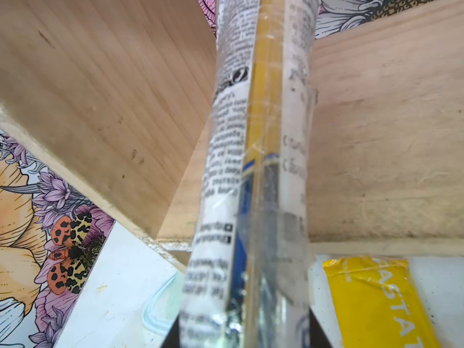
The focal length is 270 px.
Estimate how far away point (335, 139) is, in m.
0.17
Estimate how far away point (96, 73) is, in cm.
15.3
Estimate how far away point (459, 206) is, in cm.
11.3
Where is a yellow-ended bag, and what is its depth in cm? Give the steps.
Location: (381, 312)
Opposite edges: (340, 331), (424, 309)
Size in pixels = sqrt((424 - 340)**2 + (331 - 309)**2) = 87 px
True size ~ 8.0 cm
Depth = focal length * true size / size in pixels = 270 * 8.0 / 87 = 24.8 cm
